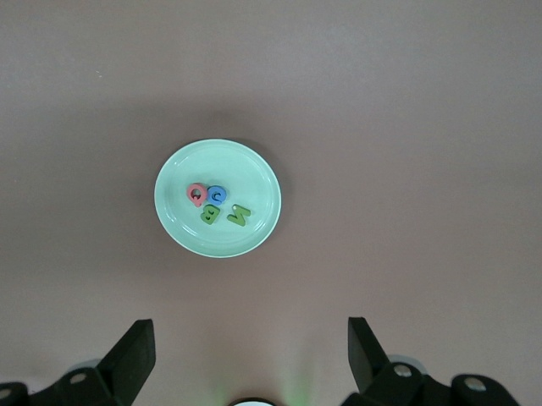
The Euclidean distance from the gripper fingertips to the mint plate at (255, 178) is 14.7 in.
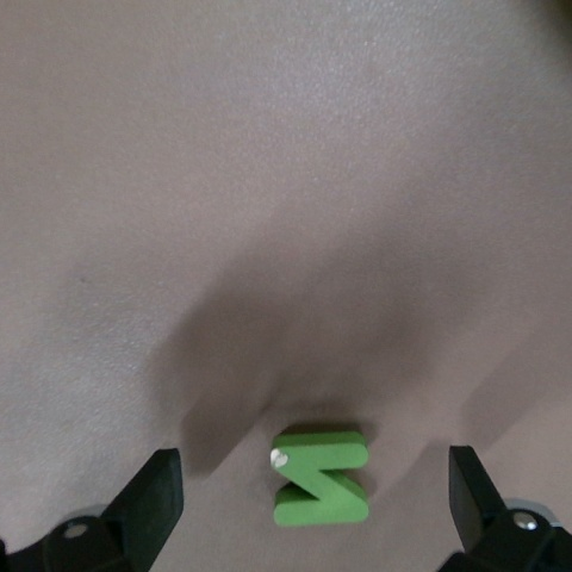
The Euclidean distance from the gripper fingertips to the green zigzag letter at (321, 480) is 0.5 in.
